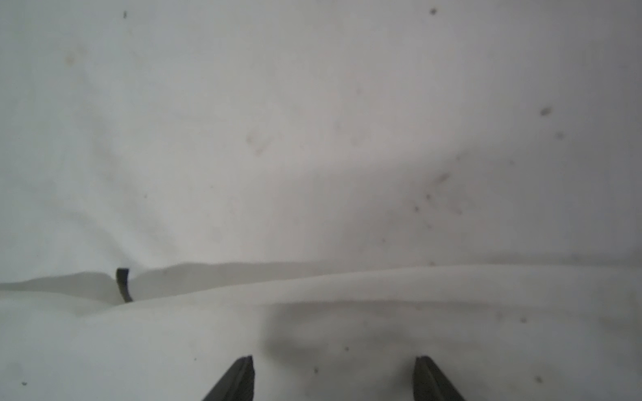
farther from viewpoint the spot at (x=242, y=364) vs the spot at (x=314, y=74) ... the spot at (x=314, y=74)
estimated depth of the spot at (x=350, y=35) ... 10.6 centimetres
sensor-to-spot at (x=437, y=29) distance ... 9.7 centimetres
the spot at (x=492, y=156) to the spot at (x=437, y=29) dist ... 4.6 centimetres
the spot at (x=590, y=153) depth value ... 8.3 centimetres
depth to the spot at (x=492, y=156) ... 9.1 centimetres
